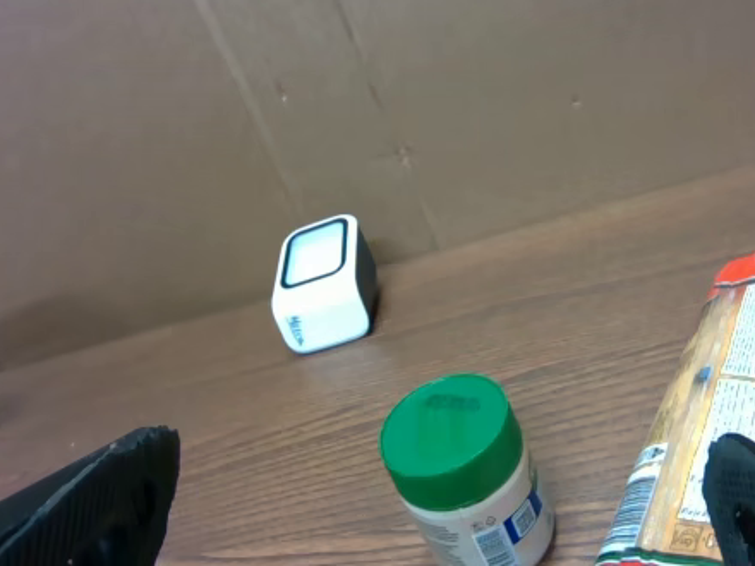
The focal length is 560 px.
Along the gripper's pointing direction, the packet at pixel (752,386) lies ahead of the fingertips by 140 mm.
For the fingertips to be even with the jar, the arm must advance 112 mm.
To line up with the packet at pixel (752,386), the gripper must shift right.
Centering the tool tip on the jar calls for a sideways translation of 5 mm right.
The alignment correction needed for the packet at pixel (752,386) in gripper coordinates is 145 mm right and 92 mm down.
